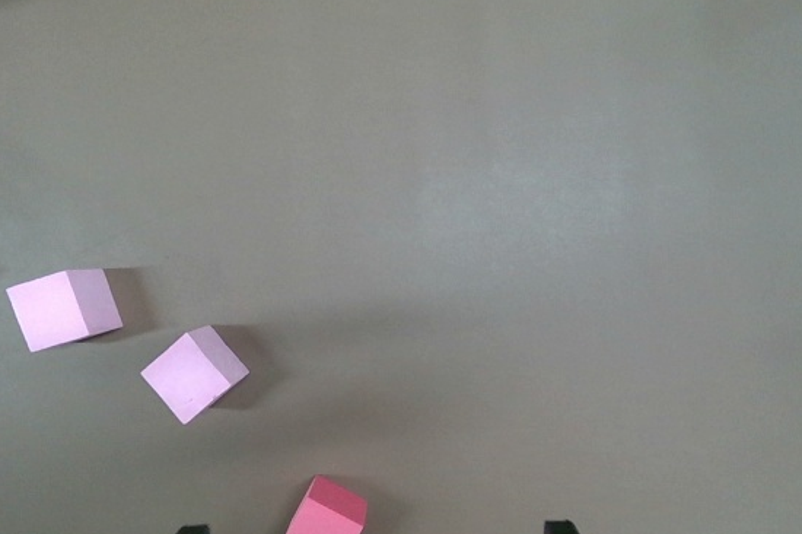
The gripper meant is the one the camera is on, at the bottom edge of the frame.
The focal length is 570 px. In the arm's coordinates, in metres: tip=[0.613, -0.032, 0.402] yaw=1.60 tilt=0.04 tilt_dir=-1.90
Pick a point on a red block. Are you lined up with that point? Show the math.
Red block: pixel (322, 527)
Where the gripper would land: (418, 343)
Gap right in the image ≈ -0.090 m
Gap up in the image ≈ -0.165 m
Image right, in the arm's axes = (cos(yaw), sin(yaw)) = (cos(1.60), sin(1.60)) = (-0.029, 1.000)
Image up, in the arm's axes = (-sin(yaw), cos(yaw)) = (-1.000, -0.029)
Move = gap right × image right + gap up × image up = -0.090 × (-0.029, 1.000) + (-0.165) × (-1.000, -0.029) = (0.168, -0.085) m
Target = tip + move = (0.613, -0.032) + (0.168, -0.085) = (0.781, -0.117) m
Length of the move = √(0.168² + (-0.085)²) = 0.188 m
Lined up (within 0.02 m)? 0.188 ≥ 0.02, so no
